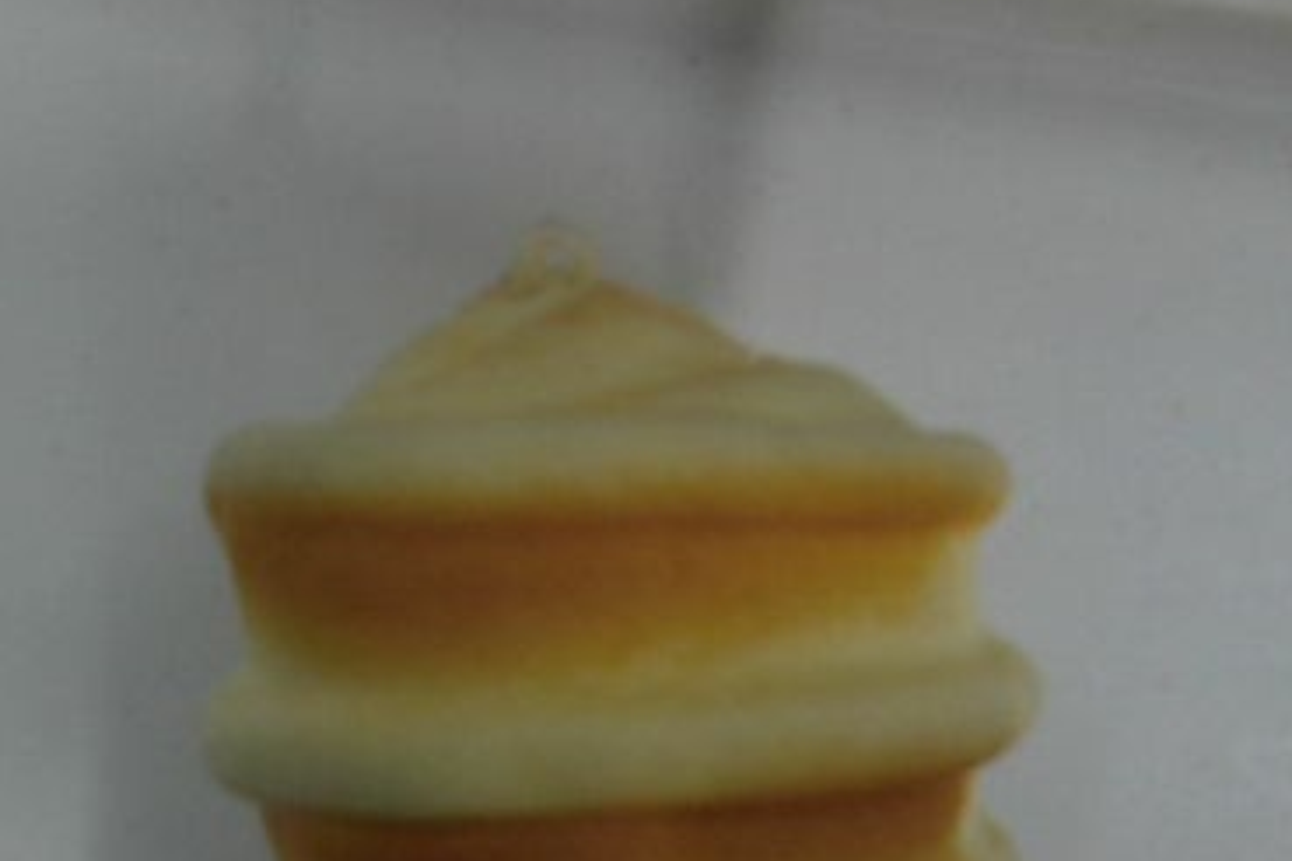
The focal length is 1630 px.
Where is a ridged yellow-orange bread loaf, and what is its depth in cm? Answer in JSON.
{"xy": [610, 719], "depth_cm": 10.3}
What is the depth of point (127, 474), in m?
0.17
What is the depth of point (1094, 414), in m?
0.16
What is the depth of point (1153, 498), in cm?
16.7
